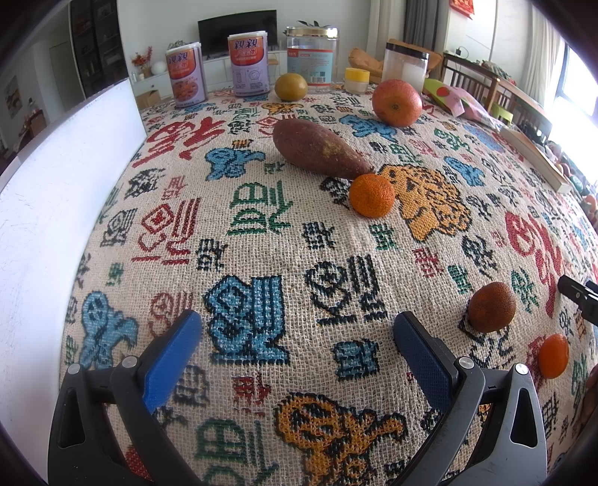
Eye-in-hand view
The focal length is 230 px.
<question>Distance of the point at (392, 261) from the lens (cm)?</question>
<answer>13.5 cm</answer>
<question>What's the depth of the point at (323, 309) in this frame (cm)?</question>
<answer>11.9 cm</answer>
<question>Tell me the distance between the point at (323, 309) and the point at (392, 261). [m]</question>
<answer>0.055 m</answer>
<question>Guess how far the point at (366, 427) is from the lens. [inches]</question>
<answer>3.2 in</answer>
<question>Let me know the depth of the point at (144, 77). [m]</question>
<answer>1.747 m</answer>
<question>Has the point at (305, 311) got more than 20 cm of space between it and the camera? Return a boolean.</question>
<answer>False</answer>
